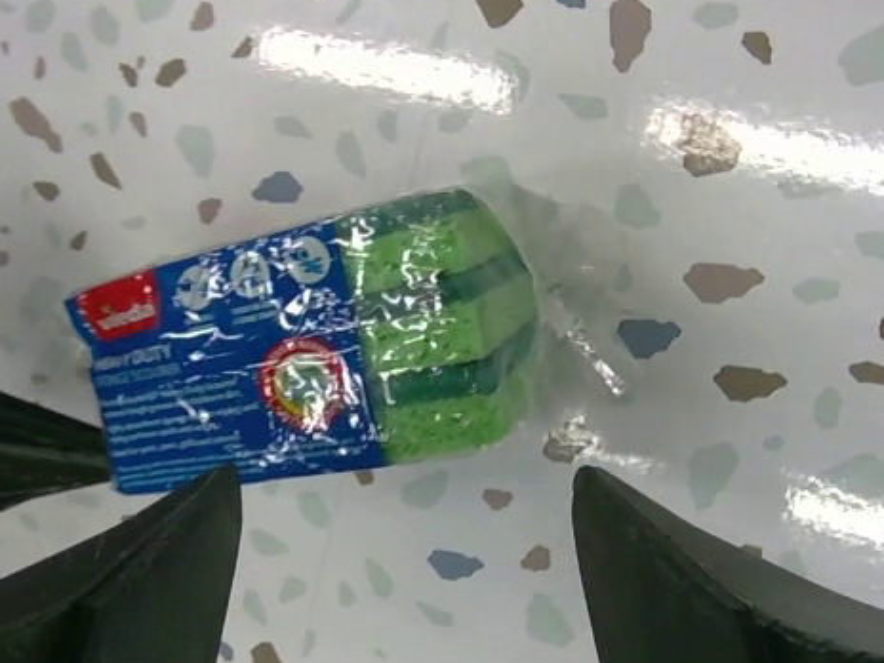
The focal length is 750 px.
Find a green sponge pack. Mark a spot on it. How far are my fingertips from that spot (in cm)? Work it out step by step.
Where the fingertips would meet: pixel (404, 485), depth ≈ 14.9 cm
Green sponge pack: pixel (361, 340), depth ≈ 18.2 cm
Forward = object depth − fingertip depth = 18.2 − 14.9 = 3.3 cm
Right of the fingertips ≈ -1.1 cm
Down from the fingertips ≈ -3.1 cm
Total distance = √(forward² + right² + down²) = √(3.3² + (-1.1)² + (-3.1)²) = 4.7 cm
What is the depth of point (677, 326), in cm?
22.3
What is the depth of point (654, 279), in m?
0.223
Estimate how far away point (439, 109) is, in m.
0.237
